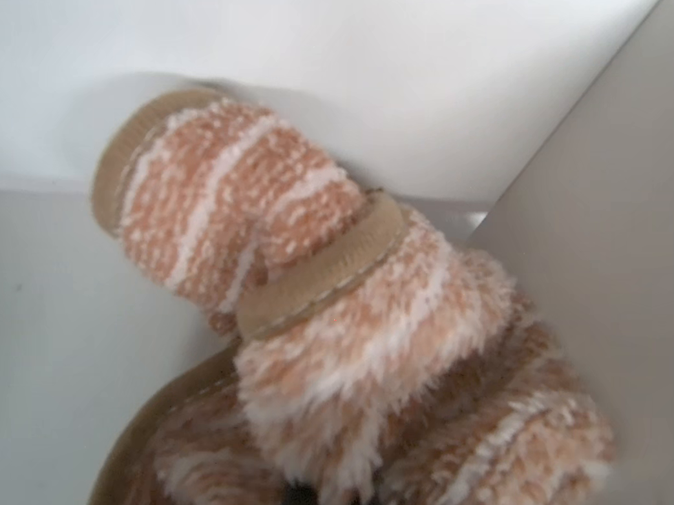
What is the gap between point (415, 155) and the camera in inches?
4.87

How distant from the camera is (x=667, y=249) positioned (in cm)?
8.7

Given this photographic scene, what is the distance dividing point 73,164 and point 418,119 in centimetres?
9.4

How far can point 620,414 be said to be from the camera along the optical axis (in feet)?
0.325

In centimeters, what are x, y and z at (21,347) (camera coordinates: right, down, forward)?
(-9.3, 2.6, 13.0)

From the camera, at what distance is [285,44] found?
0.089m

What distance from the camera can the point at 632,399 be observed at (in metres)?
0.096

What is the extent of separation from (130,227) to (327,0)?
0.058 metres

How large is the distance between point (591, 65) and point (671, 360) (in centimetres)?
6.2

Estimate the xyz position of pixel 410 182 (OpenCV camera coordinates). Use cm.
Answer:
(2.3, -2.1, 13.4)

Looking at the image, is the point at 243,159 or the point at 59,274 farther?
the point at 59,274

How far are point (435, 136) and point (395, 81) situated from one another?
2.3cm

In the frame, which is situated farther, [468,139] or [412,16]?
[468,139]

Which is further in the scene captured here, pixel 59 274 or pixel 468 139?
pixel 59 274

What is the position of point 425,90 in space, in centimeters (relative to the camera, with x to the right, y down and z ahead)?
(2.1, -3.7, 10.2)

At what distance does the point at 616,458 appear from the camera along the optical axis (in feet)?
0.329

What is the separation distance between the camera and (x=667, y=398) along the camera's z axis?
0.088 meters

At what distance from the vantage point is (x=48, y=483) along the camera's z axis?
119 millimetres

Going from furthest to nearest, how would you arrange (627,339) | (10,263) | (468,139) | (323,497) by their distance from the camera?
(10,263)
(468,139)
(627,339)
(323,497)

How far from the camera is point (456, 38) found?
90mm

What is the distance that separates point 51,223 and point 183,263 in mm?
86

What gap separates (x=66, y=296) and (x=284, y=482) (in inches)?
3.80

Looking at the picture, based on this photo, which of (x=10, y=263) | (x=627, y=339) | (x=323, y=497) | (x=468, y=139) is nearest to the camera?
(x=323, y=497)
